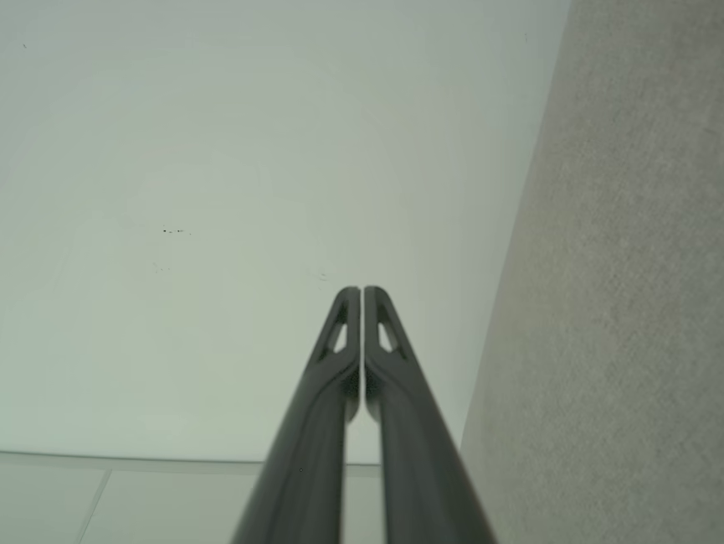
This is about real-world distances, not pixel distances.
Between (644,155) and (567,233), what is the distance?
90 mm

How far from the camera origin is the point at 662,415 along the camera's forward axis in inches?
7.64

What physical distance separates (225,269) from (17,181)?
1.213 feet

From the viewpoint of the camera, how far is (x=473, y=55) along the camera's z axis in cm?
51.8

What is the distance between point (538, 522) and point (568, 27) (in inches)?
15.52

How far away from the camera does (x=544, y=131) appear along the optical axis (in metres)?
0.360

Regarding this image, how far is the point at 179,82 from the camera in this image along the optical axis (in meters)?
0.564

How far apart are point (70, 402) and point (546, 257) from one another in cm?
110.6

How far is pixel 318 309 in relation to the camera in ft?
2.570

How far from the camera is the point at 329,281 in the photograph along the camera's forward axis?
74.5 centimetres

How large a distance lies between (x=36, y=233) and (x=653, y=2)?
0.904 m

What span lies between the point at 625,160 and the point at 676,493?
172mm

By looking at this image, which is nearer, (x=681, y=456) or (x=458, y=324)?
(x=681, y=456)

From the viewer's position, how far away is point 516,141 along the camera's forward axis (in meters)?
0.577

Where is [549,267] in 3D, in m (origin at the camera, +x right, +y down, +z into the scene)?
(0.149, -0.004, 0.325)

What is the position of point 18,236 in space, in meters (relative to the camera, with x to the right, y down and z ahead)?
(-0.630, -0.065, 0.724)

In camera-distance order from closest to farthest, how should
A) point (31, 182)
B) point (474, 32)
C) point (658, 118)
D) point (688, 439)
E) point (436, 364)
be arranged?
point (688, 439) < point (658, 118) < point (474, 32) < point (31, 182) < point (436, 364)

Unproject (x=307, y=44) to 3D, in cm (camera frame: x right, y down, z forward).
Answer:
(-7.0, -29.5, 52.5)

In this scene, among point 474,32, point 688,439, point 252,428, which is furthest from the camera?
point 252,428

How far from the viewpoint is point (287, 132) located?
595 mm

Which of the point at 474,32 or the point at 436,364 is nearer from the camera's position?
the point at 474,32

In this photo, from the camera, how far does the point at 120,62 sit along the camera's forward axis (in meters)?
0.552

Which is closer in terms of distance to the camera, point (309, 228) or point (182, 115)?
point (182, 115)
